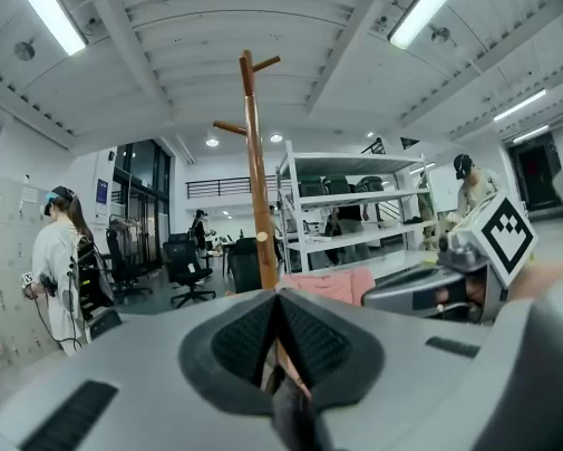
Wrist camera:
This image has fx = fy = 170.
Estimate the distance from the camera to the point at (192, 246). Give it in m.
2.36m
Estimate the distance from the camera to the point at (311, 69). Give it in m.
1.37m
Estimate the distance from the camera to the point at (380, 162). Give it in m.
1.69m
